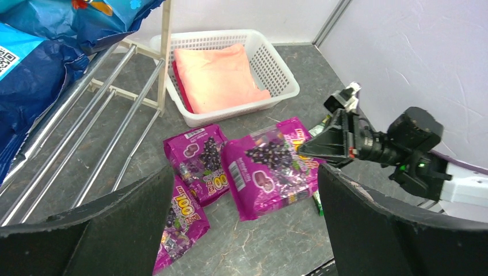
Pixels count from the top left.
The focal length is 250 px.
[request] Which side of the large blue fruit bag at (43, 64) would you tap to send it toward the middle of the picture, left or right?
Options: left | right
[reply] left
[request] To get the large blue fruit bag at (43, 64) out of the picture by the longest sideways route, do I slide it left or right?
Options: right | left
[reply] right
